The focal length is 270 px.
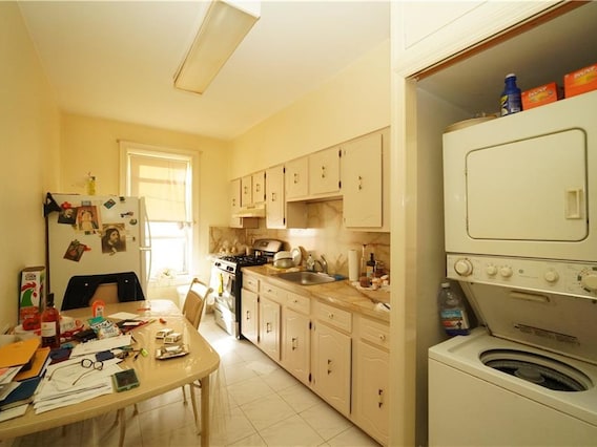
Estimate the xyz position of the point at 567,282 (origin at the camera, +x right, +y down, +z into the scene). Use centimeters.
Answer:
(81, 18, 80)

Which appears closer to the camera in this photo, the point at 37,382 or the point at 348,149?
the point at 37,382

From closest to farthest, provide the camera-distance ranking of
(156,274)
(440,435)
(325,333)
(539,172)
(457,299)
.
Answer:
(539,172) < (440,435) < (457,299) < (325,333) < (156,274)

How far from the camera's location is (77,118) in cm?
342

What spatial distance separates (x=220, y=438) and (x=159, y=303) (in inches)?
41.3

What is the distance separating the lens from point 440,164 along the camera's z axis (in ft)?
4.17

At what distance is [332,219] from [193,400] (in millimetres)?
1881

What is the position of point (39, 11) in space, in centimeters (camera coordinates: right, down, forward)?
(-166, -137, 176)

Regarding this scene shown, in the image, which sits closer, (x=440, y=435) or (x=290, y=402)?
(x=440, y=435)

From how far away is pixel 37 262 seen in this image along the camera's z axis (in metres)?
2.14

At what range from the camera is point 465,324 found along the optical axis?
3.92 feet

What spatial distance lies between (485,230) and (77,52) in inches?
121

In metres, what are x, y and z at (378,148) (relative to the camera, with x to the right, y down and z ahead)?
(0.58, -0.54, 1.93)

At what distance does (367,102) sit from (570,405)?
197 cm

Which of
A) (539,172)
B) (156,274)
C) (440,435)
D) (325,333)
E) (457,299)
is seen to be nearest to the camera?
(539,172)

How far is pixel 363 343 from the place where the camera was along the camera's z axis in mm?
1698

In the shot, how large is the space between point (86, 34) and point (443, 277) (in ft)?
9.30

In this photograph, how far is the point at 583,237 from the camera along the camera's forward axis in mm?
769

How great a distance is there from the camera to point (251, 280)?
3.00 metres

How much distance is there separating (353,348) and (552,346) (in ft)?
3.37

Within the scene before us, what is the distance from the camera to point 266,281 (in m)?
2.72

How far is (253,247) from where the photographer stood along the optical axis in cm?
397
